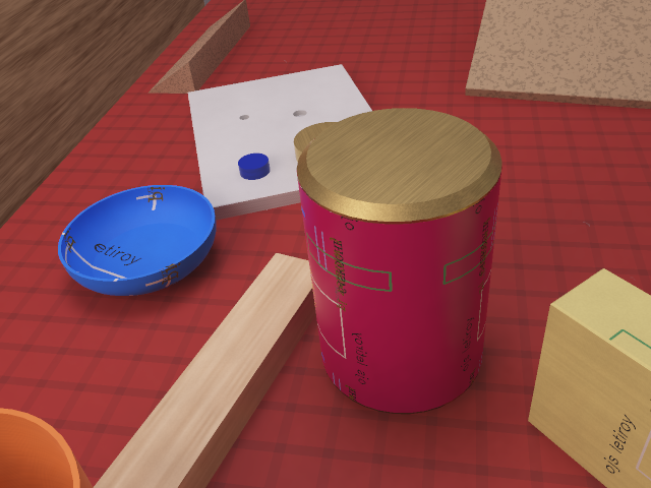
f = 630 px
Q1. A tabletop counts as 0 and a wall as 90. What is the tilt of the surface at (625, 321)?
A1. 0 deg

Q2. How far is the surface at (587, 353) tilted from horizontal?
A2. 90 deg

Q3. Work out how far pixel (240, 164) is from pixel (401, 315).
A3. 8.3 inches

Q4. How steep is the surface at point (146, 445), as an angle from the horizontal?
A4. 0 deg

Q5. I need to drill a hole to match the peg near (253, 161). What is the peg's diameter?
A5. 0.8 inches

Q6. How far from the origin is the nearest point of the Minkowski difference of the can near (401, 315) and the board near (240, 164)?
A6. 3.9 inches

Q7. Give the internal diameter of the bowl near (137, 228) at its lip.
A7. 3.3 inches

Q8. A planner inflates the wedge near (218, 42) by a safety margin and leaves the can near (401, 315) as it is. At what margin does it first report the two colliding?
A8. 11.7 inches

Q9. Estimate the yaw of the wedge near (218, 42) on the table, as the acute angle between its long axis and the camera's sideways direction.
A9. 78 deg

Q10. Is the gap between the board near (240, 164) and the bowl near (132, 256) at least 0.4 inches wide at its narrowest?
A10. no

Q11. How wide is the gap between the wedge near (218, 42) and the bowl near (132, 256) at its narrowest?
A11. 7.1 inches

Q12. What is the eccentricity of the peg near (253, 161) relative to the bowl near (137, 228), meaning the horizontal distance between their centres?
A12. 3.7 inches

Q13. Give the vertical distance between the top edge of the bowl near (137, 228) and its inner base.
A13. 0.8 inches

